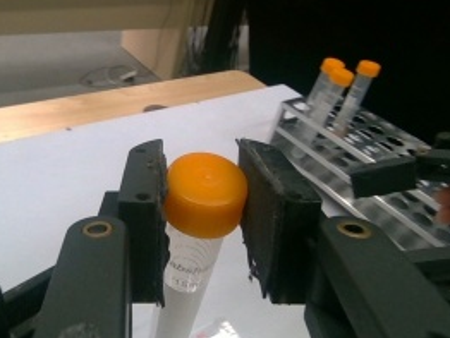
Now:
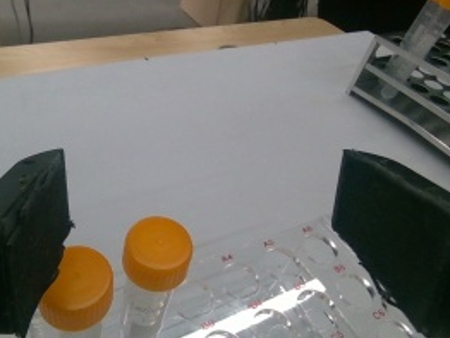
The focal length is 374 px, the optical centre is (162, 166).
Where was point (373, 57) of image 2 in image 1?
[283, 119]
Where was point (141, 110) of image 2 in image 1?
[60, 188]
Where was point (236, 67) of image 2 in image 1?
[158, 132]
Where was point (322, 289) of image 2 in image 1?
out of view
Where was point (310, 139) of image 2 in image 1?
hidden
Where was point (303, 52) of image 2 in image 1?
[223, 110]
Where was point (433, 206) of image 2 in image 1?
on the gripper
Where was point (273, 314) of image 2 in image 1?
out of view
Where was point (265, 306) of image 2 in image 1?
out of view
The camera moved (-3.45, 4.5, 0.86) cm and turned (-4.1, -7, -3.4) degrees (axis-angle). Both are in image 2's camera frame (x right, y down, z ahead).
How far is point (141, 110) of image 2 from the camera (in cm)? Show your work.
Match in image 1: (60, 188)
Lens distortion: small
Without the rotation = (60, 188) rotated by (4.1, 7, 3.4) degrees = (108, 156)
Shift in y = 156 − 110 = 46 px
Pixels from centre = 156 − 166 = -10 px
Depth = (focal length × move down − pixels from centre × move ahead) ÷ shift = (374 × 4.5 − (-10) × 0.86) ÷ 46 = (1683 − (-8.6)) ÷ 46 = 1691.6 ÷ 46 = 36.8 cm
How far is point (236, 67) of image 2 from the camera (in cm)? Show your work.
Match in image 1: (158, 132)
Lens distortion: small
Without the rotation = (158, 132) rotated by (4.1, 7, 3.4) degrees = (207, 106)
Shift in y = 106 − 67 = 39 px
Pixels from centre = 106 − 166 = -60 px
Depth = (focal length × move down − pixels from centre × move ahead) ÷ shift = (374 × 4.5 − (-60) × 0.86) ÷ 39 = (1683 − (-51.6)) ÷ 39 = 1734.6 ÷ 39 = 44.5 cm
